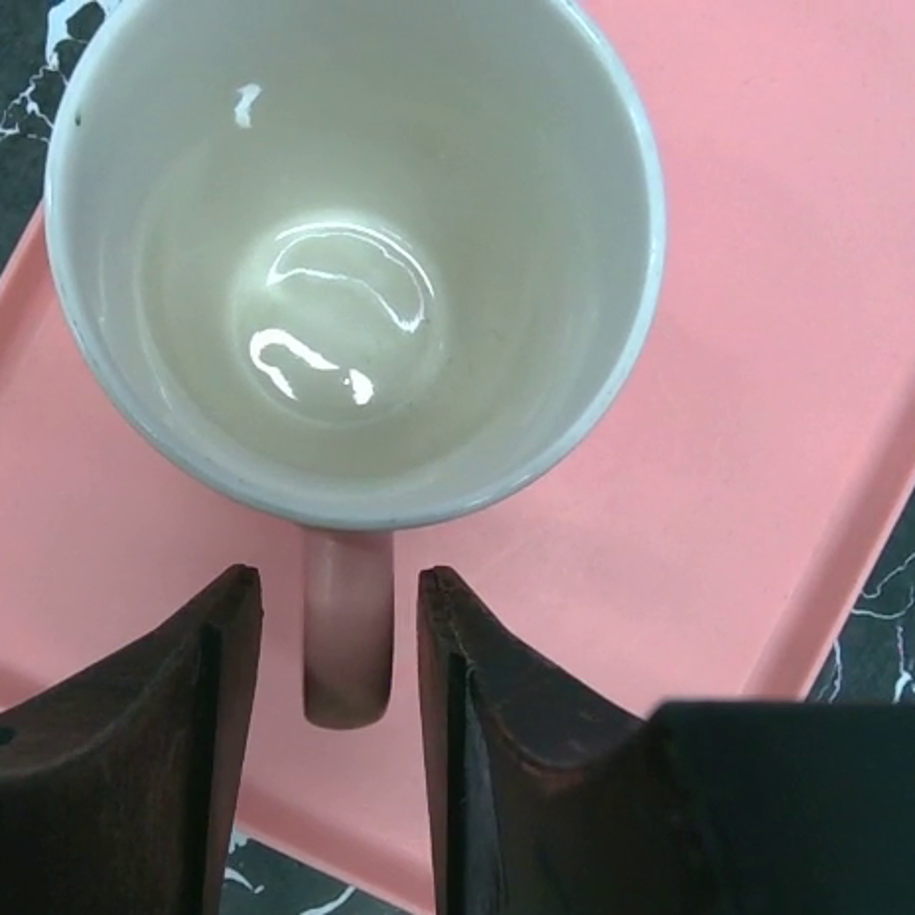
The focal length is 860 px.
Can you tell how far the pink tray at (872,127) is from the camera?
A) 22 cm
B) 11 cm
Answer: A
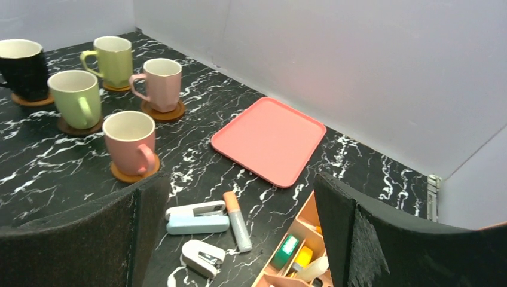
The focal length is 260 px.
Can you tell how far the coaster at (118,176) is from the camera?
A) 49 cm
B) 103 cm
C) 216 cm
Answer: A
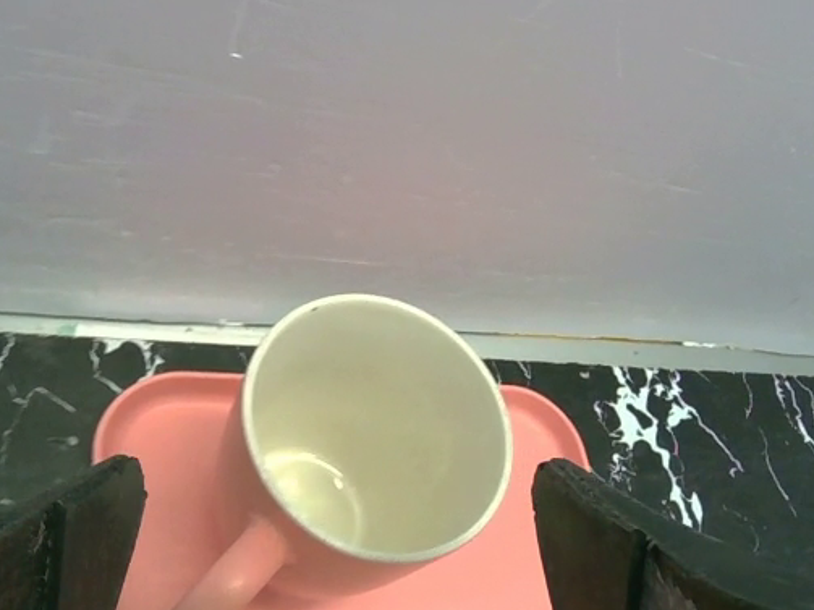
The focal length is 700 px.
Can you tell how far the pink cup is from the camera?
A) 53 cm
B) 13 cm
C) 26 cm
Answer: C
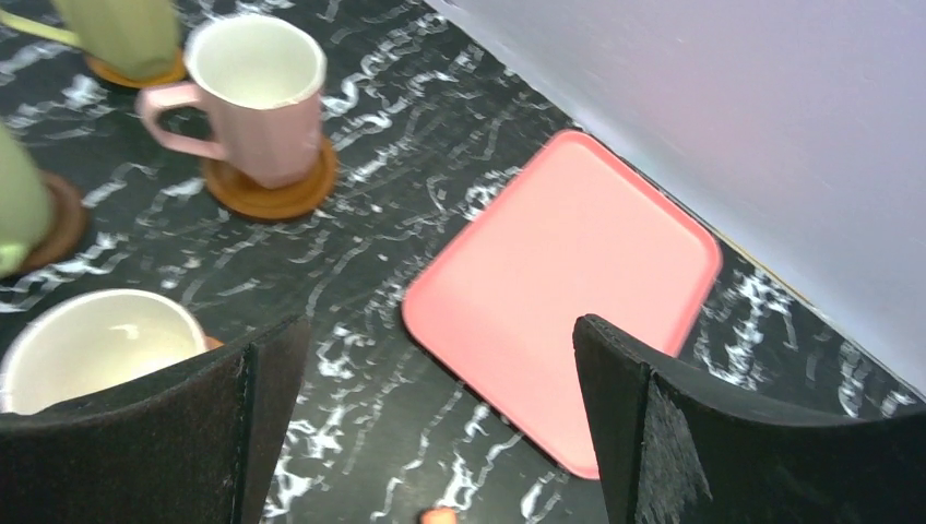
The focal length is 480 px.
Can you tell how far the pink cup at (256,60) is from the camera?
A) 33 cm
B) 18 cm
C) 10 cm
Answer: A
